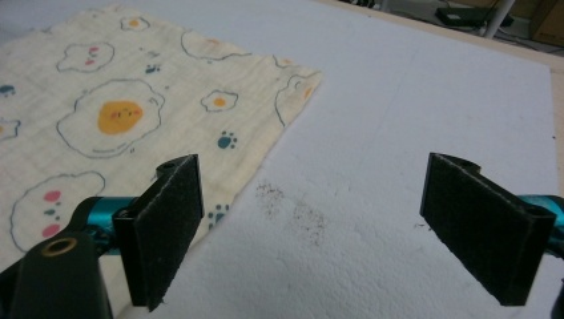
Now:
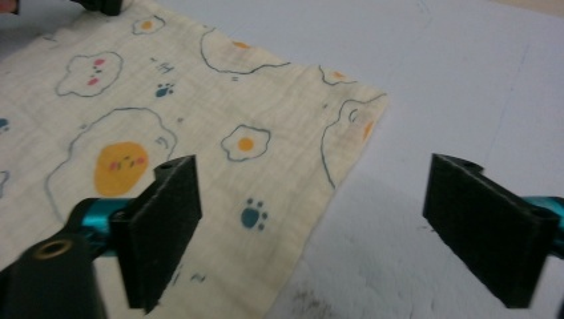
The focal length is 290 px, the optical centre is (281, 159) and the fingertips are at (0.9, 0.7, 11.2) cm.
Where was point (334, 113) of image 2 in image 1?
[284, 83]
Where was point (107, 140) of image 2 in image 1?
[107, 99]
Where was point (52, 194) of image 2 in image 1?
[63, 134]
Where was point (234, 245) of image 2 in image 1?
[213, 158]
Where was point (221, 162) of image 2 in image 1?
[201, 112]
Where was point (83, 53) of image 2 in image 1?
[78, 43]
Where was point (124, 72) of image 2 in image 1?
[117, 56]
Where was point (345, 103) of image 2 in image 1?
[292, 77]
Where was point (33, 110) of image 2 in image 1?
[37, 80]
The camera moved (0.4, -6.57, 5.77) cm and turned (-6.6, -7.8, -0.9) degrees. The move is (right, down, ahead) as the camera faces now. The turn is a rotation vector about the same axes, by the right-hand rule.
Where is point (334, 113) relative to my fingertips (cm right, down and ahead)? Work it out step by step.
In image 1: (284, 83)
Lens distortion: small
With the camera's turn undone = (284, 83) rotated by (6.6, 7.8, 0.9) degrees = (326, 45)
Shift in y = 45 - 113 = -68 px
Pixels from centre = 45 - 159 = -114 px
Depth = (focal length × move down - pixels from centre × move ahead) / shift = (290 × (-6.57) - (-114) × 5.77) / (-68) = (-1905.3 - (-657.78)) / (-68) = -1247.52 / (-68) = 18.3 cm
Right of the camera = (x - centre x) × depth / focal length = (334 - 281) × 18.3 / 290 = 3.3 cm
Down from the camera = (y - centre y) × depth / focal length = (113 - 159) × 18.3 / 290 = -2.9 cm
From the fingertips = (right, down, depth) - fingertips = (3.3, -2.9, 18.3) - (0.9, 0.7, 11.2) = (2.4, -3.6, 7.1) cm
Between the fingers? no
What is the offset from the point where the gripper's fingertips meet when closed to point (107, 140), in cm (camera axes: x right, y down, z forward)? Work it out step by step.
In image 1: (107, 99)
Lens distortion: small
With the camera's turn undone = (107, 99) rotated by (6.6, 7.8, 0.9) degrees = (154, 66)
Shift in y = 66 - 140 = -74 px
Pixels from centre = 66 - 159 = -93 px
Depth = (focal length × move down - pixels from centre × move ahead) / shift = (290 × (-6.57) - (-93) × 5.77) / (-74) = (-1905.3 - (-536.61)) / (-74) = -1368.69 / (-74) = 18.5 cm
Right of the camera = (x - centre x) × depth / focal length = (107 - 281) × 18.5 / 290 = -11.1 cm
Down from the camera = (y - centre y) × depth / focal length = (140 - 159) × 18.5 / 290 = -1.2 cm
From the fingertips = (right, down, depth) - fingertips = (-11.1, -1.2, 18.5) - (0.9, 0.7, 11.2) = (-12.0, -1.9, 7.3) cm
Between the fingers? no
